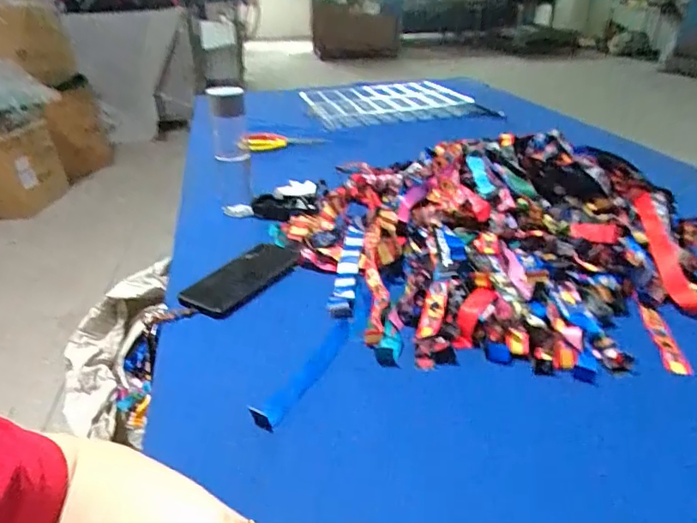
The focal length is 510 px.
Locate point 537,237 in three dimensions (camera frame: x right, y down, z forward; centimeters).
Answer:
(22.8, -2.8, 60.8)

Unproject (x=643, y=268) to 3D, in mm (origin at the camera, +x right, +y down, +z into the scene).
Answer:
(356, 9, 609)

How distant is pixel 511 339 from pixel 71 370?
1057 mm

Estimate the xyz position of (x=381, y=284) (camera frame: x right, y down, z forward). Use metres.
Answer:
(0.040, 0.028, 0.618)

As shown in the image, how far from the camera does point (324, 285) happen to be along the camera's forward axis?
0.643 metres

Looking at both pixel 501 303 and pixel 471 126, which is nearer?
pixel 501 303

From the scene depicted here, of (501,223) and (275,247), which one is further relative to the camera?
(275,247)

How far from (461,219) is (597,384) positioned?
0.841 feet

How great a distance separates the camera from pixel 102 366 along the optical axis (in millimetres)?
1167

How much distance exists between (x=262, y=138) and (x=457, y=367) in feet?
2.827

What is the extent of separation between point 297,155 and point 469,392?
0.774 metres

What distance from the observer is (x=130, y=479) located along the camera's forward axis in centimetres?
32.1

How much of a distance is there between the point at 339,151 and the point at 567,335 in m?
0.746

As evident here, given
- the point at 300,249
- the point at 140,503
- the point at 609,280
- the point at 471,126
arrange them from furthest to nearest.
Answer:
1. the point at 471,126
2. the point at 300,249
3. the point at 609,280
4. the point at 140,503

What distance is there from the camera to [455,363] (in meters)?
0.505

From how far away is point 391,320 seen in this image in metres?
0.561

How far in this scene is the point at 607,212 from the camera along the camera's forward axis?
0.691 m

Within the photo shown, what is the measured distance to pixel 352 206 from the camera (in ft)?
2.812

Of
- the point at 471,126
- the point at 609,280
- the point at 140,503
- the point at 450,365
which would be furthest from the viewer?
the point at 471,126

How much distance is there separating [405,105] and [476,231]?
0.878 metres

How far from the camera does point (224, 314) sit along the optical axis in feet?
1.924

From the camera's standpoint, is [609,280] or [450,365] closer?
[450,365]

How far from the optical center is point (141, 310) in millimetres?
1257
